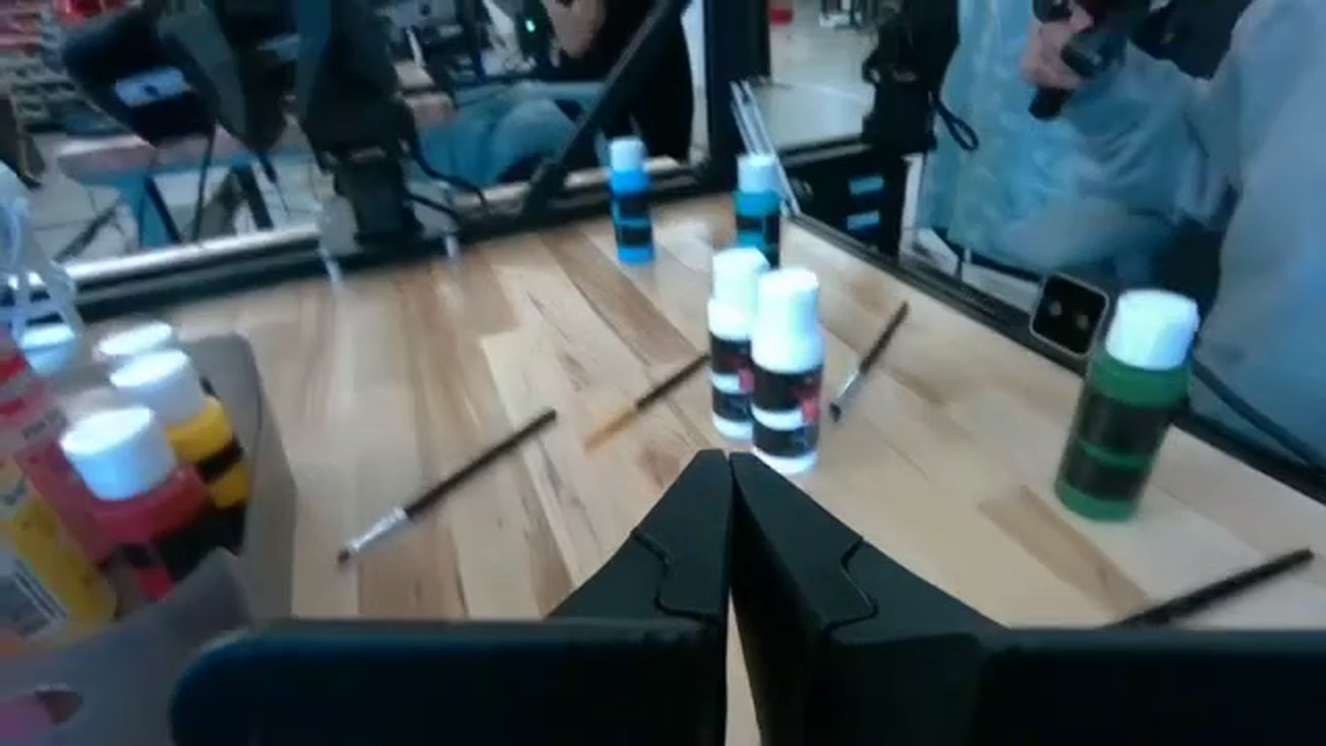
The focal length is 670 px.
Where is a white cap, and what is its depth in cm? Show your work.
Location: (1157, 320)
Opposite edges: (1141, 367), (1166, 292)
Span in the image = sqrt((1166 - 1141)^2 + (367 - 292)^2) = 79 px
Real span ≈ 3.1 cm
Distance = focal length * real span / span in the image = 670 * 3.1 / 79 = 26.3 cm
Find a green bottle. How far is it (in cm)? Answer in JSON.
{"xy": [1134, 386], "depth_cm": 26.0}
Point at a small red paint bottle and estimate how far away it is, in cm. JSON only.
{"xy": [154, 504], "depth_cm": 23.2}
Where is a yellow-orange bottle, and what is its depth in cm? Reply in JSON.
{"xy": [154, 380], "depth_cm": 25.8}
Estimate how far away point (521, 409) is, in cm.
40.9
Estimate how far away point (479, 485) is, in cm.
34.9
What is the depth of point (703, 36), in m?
0.67
